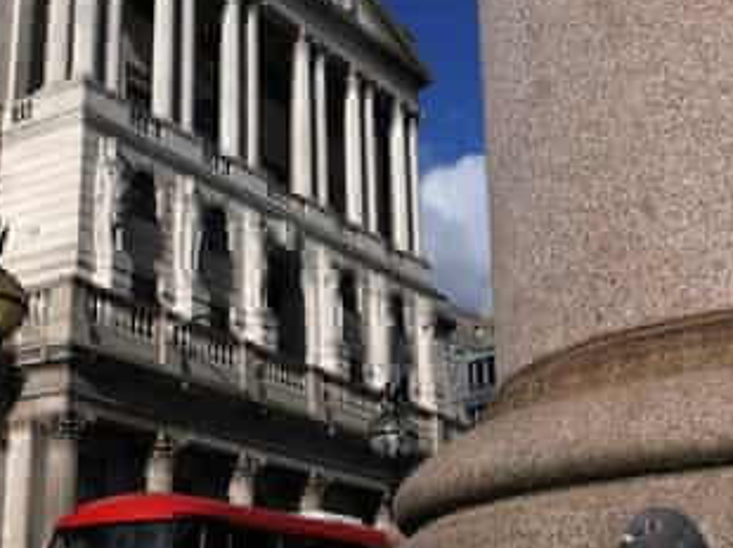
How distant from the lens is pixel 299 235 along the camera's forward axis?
4416cm

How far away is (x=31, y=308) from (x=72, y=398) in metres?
2.39

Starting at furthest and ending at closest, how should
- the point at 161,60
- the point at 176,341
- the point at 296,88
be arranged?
the point at 296,88 → the point at 161,60 → the point at 176,341

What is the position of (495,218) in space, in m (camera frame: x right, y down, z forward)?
(0.62, -0.27, 6.42)

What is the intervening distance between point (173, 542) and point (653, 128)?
17.1 m

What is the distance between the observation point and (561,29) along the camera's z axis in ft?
19.8

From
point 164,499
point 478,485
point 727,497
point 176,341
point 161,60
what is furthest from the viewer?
point 161,60

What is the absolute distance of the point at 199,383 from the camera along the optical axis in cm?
3173

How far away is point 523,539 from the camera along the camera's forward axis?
16.4 ft

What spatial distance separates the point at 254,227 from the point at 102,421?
1367 centimetres

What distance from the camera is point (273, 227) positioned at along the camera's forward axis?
140 feet

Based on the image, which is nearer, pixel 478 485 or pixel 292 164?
pixel 478 485

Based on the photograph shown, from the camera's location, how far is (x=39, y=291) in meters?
28.9

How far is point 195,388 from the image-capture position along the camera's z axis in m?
31.6

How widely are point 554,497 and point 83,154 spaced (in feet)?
102

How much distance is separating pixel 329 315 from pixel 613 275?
3867 cm

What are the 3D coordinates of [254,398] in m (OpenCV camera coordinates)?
(-2.84, 3.13, 33.63)

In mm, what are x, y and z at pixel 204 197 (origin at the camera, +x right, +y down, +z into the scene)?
(-4804, -2276, 39544)

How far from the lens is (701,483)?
469 centimetres

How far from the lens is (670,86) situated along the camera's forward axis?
5.64 metres

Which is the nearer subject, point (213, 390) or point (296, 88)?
point (213, 390)

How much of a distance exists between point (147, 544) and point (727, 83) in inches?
696

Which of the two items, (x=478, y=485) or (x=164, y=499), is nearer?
(x=478, y=485)
